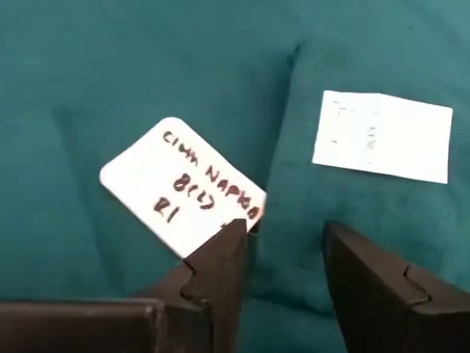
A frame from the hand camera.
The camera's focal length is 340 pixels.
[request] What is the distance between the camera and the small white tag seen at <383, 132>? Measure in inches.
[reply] 4.4 inches.
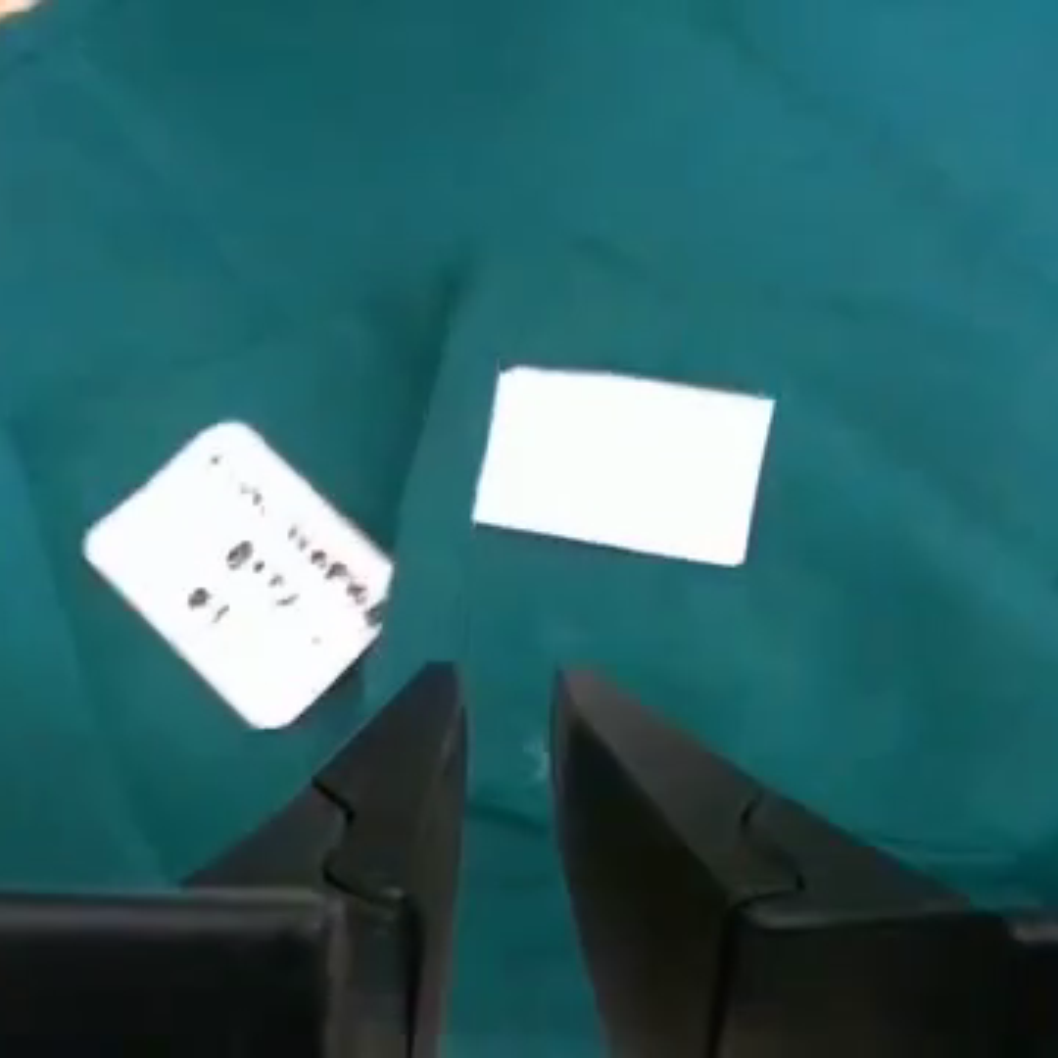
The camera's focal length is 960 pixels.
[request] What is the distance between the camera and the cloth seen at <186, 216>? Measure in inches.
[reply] 7.6 inches.
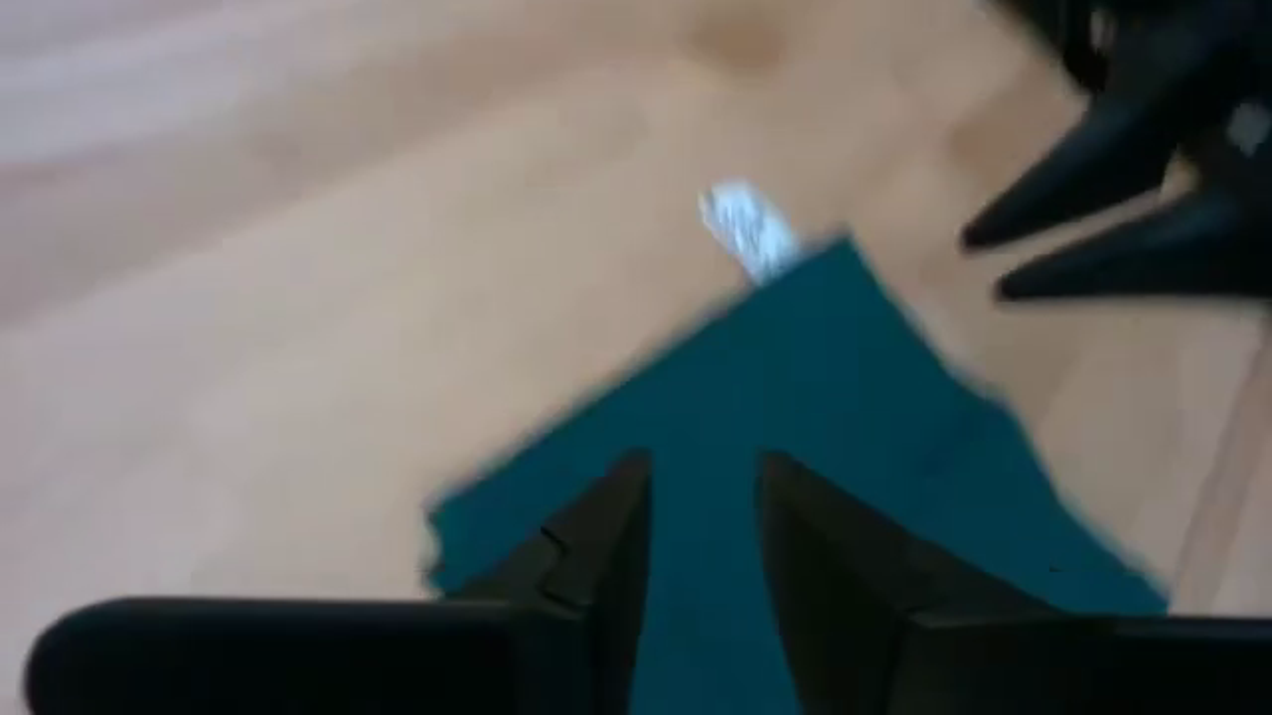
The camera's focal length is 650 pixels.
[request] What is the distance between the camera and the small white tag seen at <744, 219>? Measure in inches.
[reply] 12.4 inches.
